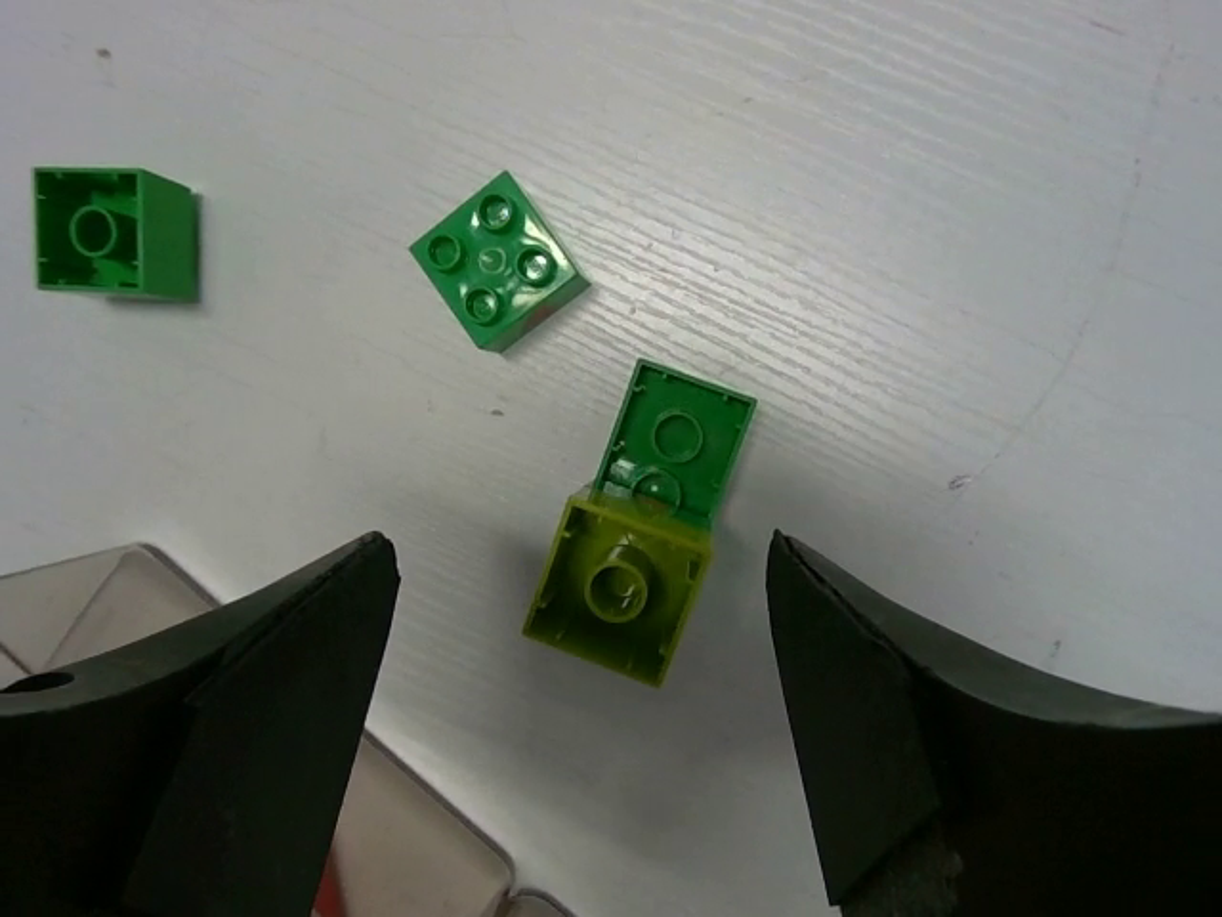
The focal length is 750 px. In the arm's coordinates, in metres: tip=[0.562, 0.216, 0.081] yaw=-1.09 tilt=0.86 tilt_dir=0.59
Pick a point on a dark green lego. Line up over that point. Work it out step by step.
Dark green lego: pixel (625, 564)
Spot straight below the gripper: (587, 546)
Offset right in the image ≈ 0.008 m
Offset up in the image ≈ -0.003 m
Image right, in the arm's axes = (cos(yaw), sin(yaw)) = (cos(-1.09), sin(-1.09)) = (0.462, -0.887)
Image up, in the arm's axes = (-sin(yaw), cos(yaw)) = (0.887, 0.462)
Move = offset right × image right + offset up × image up = 0.008 × (0.462, -0.887) + (-0.003) × (0.887, 0.462) = (0.001, -0.008) m
Target = tip + move = (0.562, 0.216) + (0.001, -0.008) = (0.563, 0.208) m
Length of the move = √(0.001² + (-0.008)²) = 0.008 m
Lined up to begin with (within 0.02 m)? 0.008 < 0.02, so yes
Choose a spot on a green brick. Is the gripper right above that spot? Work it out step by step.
Green brick: pixel (493, 258)
Spot straight below the gripper: (587, 546)
Offset right in the image ≈ -0.027 m
Offset up in the image ≈ 0.066 m
Image right, in the arm's axes = (cos(yaw), sin(yaw)) = (cos(-1.09), sin(-1.09)) = (0.462, -0.887)
Image up, in the arm's axes = (-sin(yaw), cos(yaw)) = (0.887, 0.462)
Move = offset right × image right + offset up × image up = -0.027 × (0.462, -0.887) + 0.066 × (0.887, 0.462) = (0.046, 0.054) m
Target = tip + move = (0.562, 0.216) + (0.046, 0.054) = (0.608, 0.270) m
Length of the move = √(0.046² + 0.054²) = 0.071 m
Lined up (within 0.02 m)? 0.071 ≥ 0.02, so no
